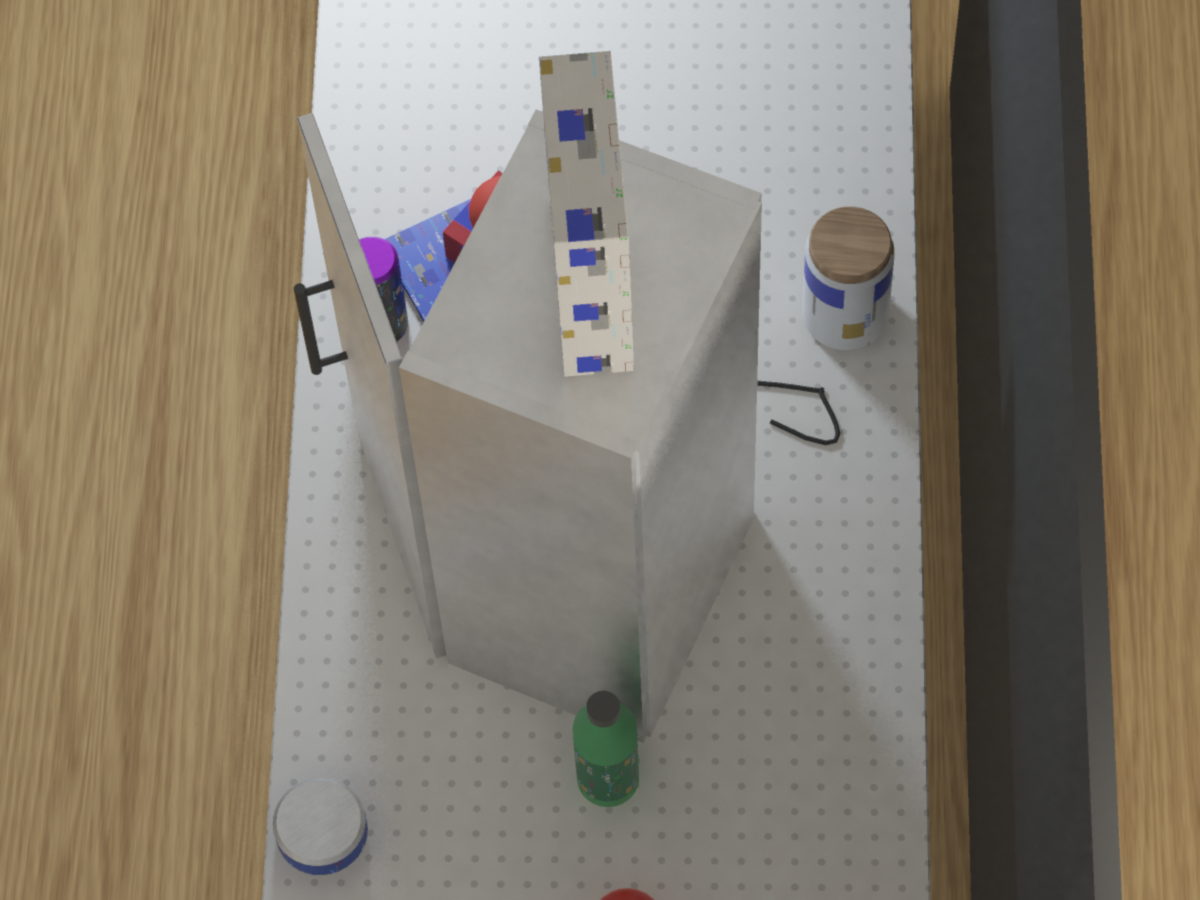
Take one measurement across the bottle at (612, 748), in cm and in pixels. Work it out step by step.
Physical size ~ 5.6 cm
Opposite edges: (574, 750), (637, 747)
Apparent size = sqrt((637 - 574)**2 + (750 - 747)**2) = 63 px
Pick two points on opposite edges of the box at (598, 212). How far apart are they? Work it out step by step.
Physical size ~ 5.6 cm
Opposite edges: (551, 216), (625, 210)
Apparent size = sqrt((625 - 551)**2 + (216 - 210)**2) = 74 px
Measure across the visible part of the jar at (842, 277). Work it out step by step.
Physical size ~ 8.2 cm
Opposite edges: (804, 275), (891, 280)
Apparent size = sqrt((891 - 804)**2 + (280 - 275)**2) = 87 px
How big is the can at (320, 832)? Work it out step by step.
Physical size ~ 8.9 cm
Opposite edges: (320, 778), (320, 874)
Apparent size = 874 - 778 = 96 px
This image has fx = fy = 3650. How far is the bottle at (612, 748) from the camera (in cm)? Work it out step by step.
Distance from the camera = focal length * physical size / apparent size = 3650 * 5.6 / 63 = 324.4 cm
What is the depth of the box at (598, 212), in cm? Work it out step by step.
Distance from the camera = focal length * physical size / apparent size = 3650 * 5.6 / 74 = 276.2 cm
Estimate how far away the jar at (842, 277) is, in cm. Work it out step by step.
Distance from the camera = focal length * physical size / apparent size = 3650 * 8.2 / 87 = 344.0 cm
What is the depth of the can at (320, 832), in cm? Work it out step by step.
Distance from the camera = focal length * physical size / apparent size = 3650 * 8.9 / 96 = 338.4 cm
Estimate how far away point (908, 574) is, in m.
3.46
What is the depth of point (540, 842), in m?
3.35
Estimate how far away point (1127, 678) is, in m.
4.11
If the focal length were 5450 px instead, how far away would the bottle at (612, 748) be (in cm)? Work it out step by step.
Distance from the camera = focal length * physical size / apparent size = 5450 * 5.6 / 63 = 484.4 cm
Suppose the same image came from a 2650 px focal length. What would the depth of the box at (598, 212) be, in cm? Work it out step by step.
Distance from the camera = focal length * physical size / apparent size = 2650 * 5.6 / 74 = 200.5 cm
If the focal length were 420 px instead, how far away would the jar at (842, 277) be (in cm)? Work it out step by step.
Distance from the camera = focal length * physical size / apparent size = 420 * 8.2 / 87 = 39.6 cm
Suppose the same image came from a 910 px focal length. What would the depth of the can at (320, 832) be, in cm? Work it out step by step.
Distance from the camera = focal length * physical size / apparent size = 910 * 8.9 / 96 = 84.4 cm
